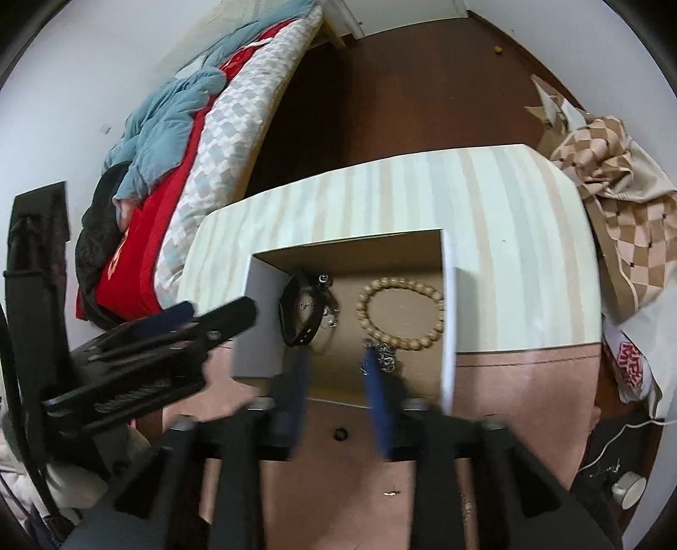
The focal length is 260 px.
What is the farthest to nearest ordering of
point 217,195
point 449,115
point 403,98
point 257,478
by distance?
point 403,98, point 449,115, point 217,195, point 257,478

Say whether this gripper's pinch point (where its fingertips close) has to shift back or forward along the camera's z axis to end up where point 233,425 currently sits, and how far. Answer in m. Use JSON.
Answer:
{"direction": "back", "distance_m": 0.062}

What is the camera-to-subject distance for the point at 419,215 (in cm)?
24.7

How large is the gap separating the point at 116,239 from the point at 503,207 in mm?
1040

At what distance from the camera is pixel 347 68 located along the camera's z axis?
119.8cm

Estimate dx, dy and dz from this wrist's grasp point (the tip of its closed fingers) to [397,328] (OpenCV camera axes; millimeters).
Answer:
(52, -1, 96)

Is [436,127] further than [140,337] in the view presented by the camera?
Yes

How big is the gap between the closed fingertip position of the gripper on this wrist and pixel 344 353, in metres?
0.116

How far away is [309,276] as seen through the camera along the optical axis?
0.263m

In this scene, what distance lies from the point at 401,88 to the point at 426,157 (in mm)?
1064

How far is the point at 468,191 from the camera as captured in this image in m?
0.226

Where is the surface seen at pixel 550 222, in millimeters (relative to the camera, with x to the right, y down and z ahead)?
(197, -60, 175)

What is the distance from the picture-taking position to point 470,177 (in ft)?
0.749

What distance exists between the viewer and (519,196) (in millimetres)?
196

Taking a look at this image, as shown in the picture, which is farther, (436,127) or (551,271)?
(436,127)

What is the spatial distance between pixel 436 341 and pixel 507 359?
66mm

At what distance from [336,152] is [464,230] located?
913 millimetres

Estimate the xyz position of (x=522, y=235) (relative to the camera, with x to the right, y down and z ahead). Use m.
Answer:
(0.169, -0.048, 0.190)

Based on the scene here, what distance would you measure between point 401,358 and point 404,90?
1.229m

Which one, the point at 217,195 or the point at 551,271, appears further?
the point at 217,195

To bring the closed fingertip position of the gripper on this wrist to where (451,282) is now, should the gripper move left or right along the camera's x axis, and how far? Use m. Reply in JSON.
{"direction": "right", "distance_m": 0.069}

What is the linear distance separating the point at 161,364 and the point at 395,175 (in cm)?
28.2

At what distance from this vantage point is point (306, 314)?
0.898 feet

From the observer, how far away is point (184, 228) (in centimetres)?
44.9

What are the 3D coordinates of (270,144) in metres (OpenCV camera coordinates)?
(-0.358, -0.769, 1.222)

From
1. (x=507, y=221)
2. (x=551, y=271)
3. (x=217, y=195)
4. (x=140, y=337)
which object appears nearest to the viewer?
(x=140, y=337)

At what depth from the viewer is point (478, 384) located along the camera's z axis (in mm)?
180
